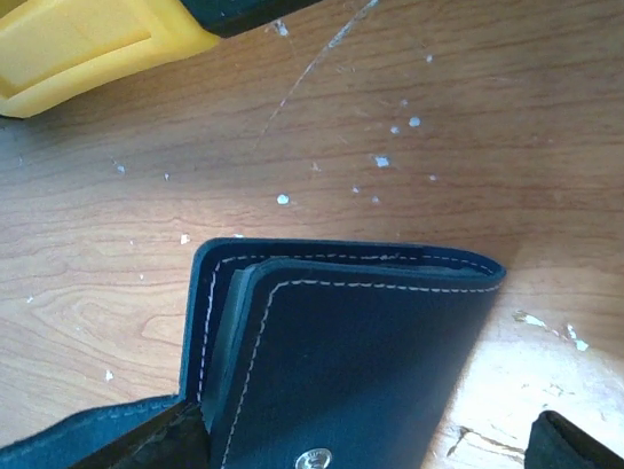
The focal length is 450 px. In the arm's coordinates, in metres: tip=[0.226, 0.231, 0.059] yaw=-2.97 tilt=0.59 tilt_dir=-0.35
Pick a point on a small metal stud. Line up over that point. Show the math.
Small metal stud: pixel (307, 461)
Spot straight below the gripper: (409, 391)
Gap right in the picture ≈ -0.016 m
Gap up in the picture ≈ -0.012 m
Picture right, in the arm's axes = (cos(yaw), sin(yaw)) = (cos(-2.97), sin(-2.97)) = (-0.985, -0.171)
Picture up, in the arm's axes = (-sin(yaw), cos(yaw)) = (0.171, -0.985)
Move = gap right · picture right + gap up · picture up = -0.016 · (-0.985, -0.171) + (-0.012) · (0.171, -0.985) = (0.014, 0.015) m
Goal = tip + move = (0.226, 0.231) + (0.014, 0.015) = (0.240, 0.246) m
Length of the move = √(0.014² + 0.015²) = 0.021 m
Lined up before the move (within 0.02 m)? 0.021 ≥ 0.02, so no
